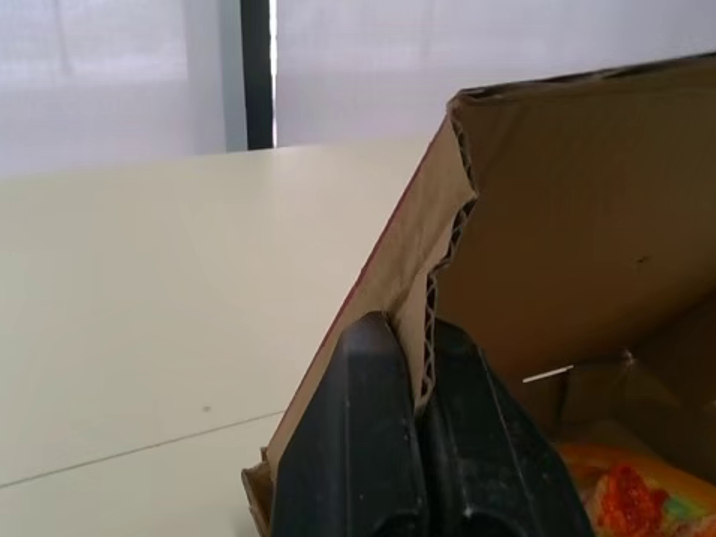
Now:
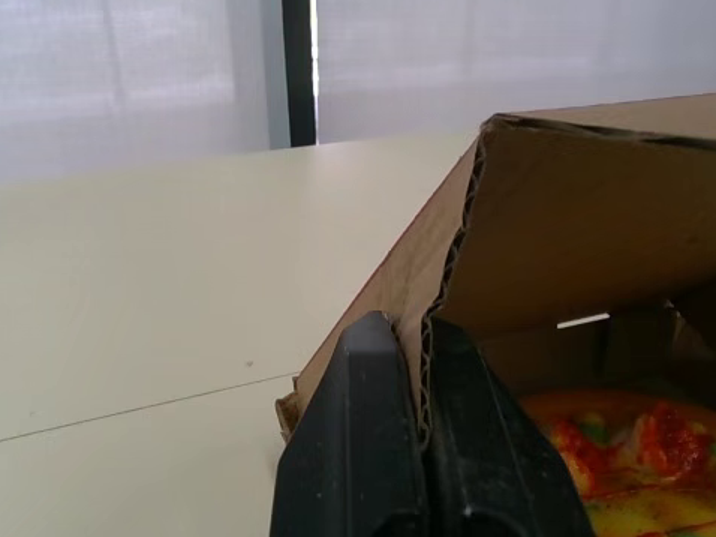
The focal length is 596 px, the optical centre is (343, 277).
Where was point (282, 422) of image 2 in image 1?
[250, 495]
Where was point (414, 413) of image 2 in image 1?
on the gripper
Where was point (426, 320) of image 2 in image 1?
on the gripper
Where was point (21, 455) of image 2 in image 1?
out of view
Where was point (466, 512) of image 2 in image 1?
on the gripper
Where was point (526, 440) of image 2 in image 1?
on the gripper
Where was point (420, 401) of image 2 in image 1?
on the gripper
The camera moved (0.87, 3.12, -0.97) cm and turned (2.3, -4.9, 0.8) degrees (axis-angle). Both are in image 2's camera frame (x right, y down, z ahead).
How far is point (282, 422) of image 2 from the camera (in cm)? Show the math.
Match in image 1: (250, 495)
Lens distortion: small
Corrected for the turn = (250, 495) rotated by (-2.3, 4.9, -0.8) degrees = (304, 521)
Shift in y = 521 - 422 = 99 px
Pixels from centre = 521 - 277 = 244 px
Depth = (focal length · move down - pixels from centre · move ahead) / shift = (596 · 3.12 - 244 · (-0.97)) / 99 = (1859.52 - (-236.68)) / 99 = 2096.2 / 99 = 21.2 cm
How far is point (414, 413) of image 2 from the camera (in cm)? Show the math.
Match in image 1: it moves with the camera, so can't triangulate
Depth by eye ≈ 6.9 cm
